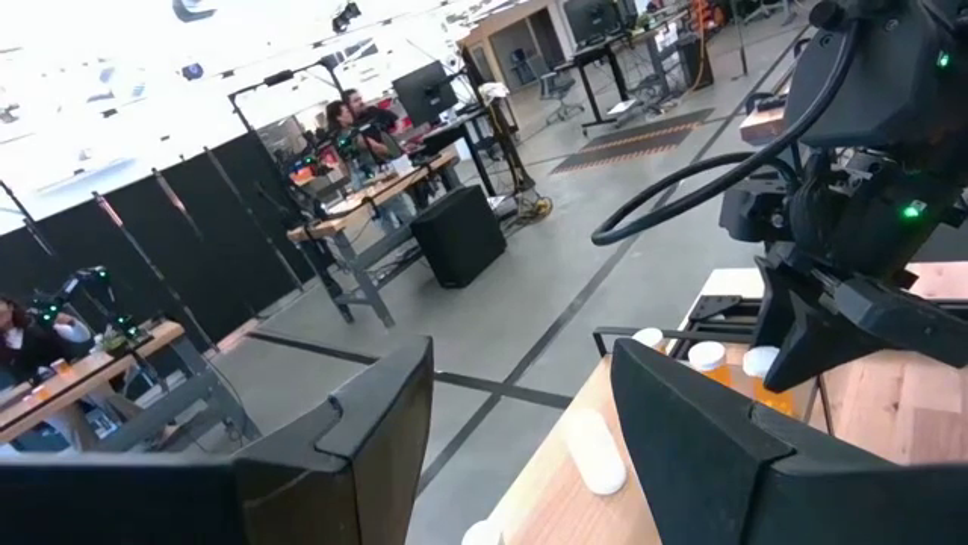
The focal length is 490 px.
For the shortest reach from an image edge to the white cap at column 707, row 353, should the arm enter from the right or left edge? Right
To centre the white cap at column 707, row 353 in a zoomed-in view, which direction should the image itself be dragged, left or right? Left
